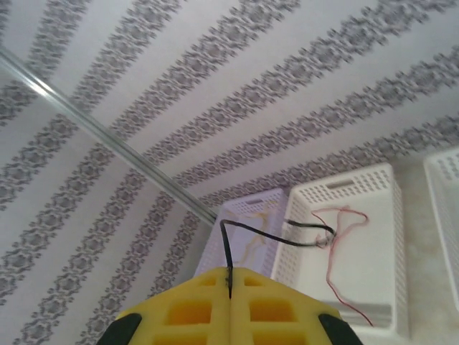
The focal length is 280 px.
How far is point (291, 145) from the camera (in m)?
0.722
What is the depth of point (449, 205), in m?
0.525
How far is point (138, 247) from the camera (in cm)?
91.5
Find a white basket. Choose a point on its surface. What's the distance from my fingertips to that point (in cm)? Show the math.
Where the fingertips would meet: pixel (231, 282), depth ≈ 9.3 cm
White basket: pixel (368, 277), depth ≈ 55.3 cm
Forward = object depth - fingertip depth = 55.3 - 9.3 = 46.0 cm
Right of the fingertips ≈ 27.4 cm
Down from the fingertips ≈ 16.5 cm
Straight-line distance = sqrt(forward^2 + right^2 + down^2) = sqrt(46.0^2 + 27.4^2 + 16.5^2) = 56.0 cm
